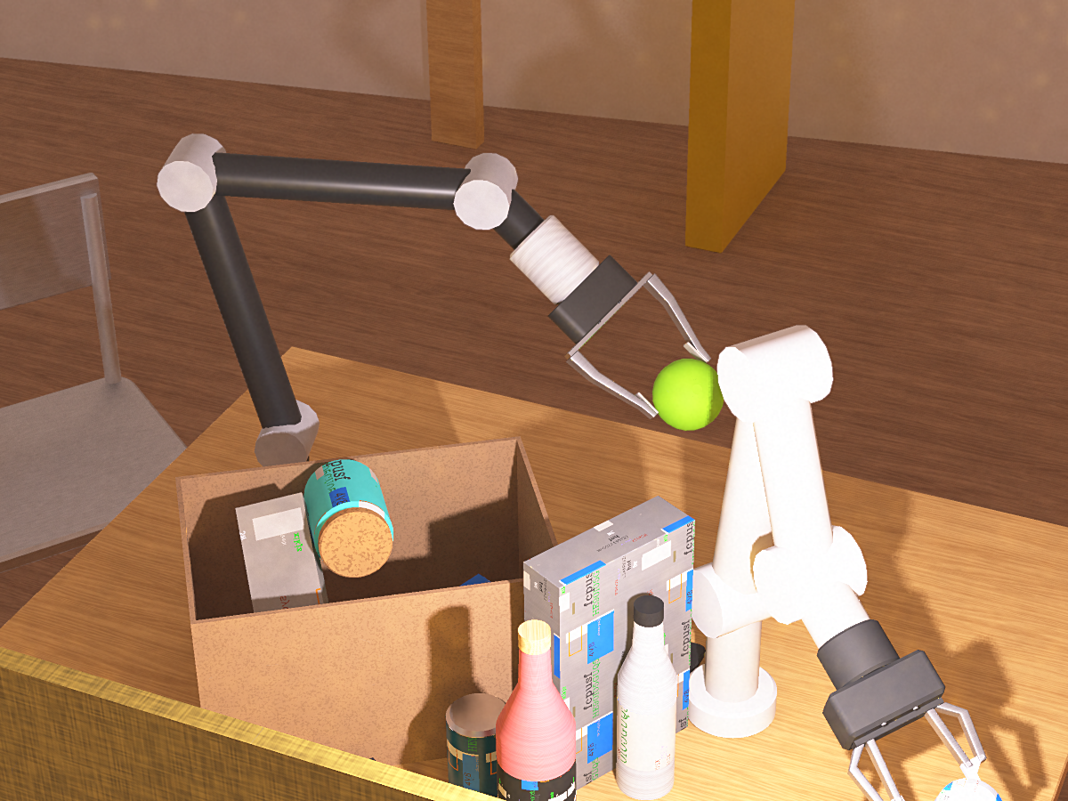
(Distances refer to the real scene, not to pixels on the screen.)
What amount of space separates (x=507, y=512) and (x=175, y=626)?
0.403m

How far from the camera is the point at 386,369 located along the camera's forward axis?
2967 millimetres

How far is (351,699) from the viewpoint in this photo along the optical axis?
224.5 centimetres

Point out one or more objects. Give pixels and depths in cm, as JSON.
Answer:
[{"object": "bottle", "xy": [646, 707], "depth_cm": 218.8}]

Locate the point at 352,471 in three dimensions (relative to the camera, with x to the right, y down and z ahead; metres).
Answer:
(-0.194, 0.076, 2.349)

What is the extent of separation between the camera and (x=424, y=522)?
246.0cm

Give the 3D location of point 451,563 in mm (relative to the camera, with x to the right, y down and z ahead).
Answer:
(-94, 186, 2498)

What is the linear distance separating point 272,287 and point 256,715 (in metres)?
2.845

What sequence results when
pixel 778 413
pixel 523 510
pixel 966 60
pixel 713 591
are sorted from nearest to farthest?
pixel 778 413 → pixel 713 591 → pixel 523 510 → pixel 966 60

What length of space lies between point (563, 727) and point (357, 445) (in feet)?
2.758

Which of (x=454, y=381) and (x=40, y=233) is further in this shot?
(x=454, y=381)

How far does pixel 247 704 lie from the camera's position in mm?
2222

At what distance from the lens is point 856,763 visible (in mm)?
2042

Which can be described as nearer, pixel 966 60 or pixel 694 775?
pixel 694 775

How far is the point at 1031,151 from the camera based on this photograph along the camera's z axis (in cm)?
548.6

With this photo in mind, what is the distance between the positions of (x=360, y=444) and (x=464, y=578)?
36.5 cm

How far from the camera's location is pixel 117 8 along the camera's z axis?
233.54 inches

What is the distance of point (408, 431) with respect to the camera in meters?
2.840
